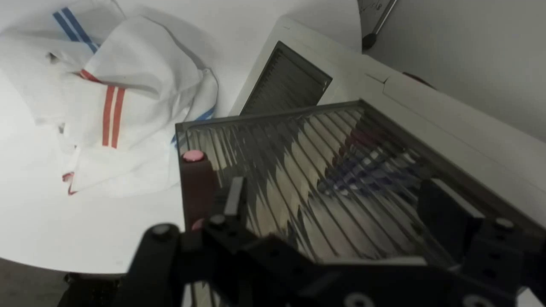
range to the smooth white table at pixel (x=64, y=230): 28.1 inches
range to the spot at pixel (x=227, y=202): 5.1 inches
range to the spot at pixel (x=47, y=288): 79.9 inches
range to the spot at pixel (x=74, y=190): 24.4 inches
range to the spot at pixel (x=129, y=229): 30.4 inches
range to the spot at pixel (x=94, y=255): 30.9 inches
